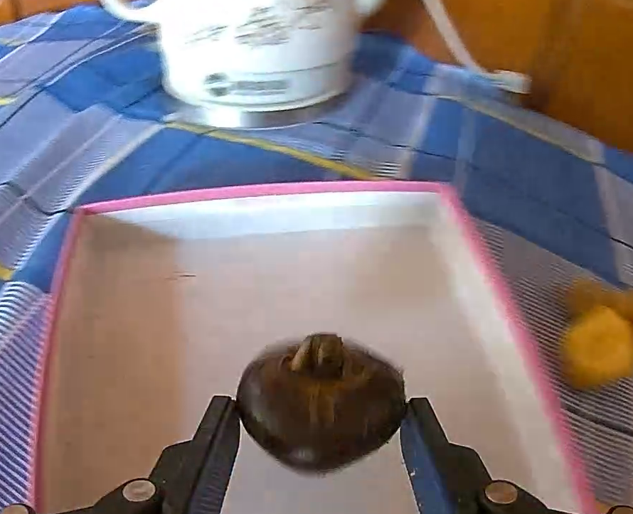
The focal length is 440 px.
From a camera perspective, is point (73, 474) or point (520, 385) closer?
point (73, 474)

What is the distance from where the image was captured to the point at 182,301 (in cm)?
18.4

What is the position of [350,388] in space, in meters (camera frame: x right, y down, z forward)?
(0.009, 0.034, 0.108)

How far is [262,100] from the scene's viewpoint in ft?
0.903

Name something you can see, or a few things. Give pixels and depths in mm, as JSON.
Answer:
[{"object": "white ceramic kettle", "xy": [262, 3], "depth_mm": 227}, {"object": "pink-rimmed white tray", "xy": [493, 288], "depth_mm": 182}]

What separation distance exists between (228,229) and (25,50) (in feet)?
1.477

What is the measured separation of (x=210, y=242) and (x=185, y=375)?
0.070 m

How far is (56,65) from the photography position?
1.188 feet

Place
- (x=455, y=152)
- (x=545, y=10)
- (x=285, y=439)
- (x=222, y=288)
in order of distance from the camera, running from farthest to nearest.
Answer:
(x=545, y=10), (x=455, y=152), (x=222, y=288), (x=285, y=439)

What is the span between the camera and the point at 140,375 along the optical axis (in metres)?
0.159

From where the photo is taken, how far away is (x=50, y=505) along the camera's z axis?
106 mm

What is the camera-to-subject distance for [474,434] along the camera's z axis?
155mm

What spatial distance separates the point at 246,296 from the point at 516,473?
13.6 cm

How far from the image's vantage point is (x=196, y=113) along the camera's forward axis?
292 mm

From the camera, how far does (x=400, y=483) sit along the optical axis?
14.0cm

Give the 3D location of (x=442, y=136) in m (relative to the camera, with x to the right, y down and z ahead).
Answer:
(0.091, -0.089, 0.303)

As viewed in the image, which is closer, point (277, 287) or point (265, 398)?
point (265, 398)

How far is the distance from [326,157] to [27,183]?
190 millimetres
